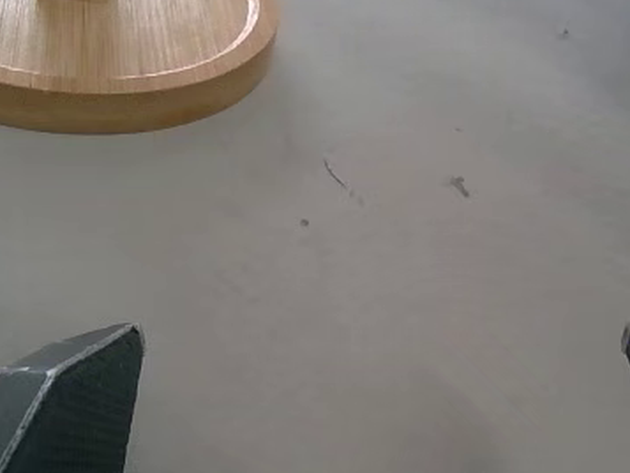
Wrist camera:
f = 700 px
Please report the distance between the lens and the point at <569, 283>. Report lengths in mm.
~176 mm
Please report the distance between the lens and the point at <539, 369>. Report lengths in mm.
~150 mm
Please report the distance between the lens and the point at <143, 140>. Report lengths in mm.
~185 mm
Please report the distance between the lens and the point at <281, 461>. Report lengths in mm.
~122 mm
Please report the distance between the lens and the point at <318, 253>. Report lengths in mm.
~166 mm
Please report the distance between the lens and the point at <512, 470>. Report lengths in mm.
~129 mm
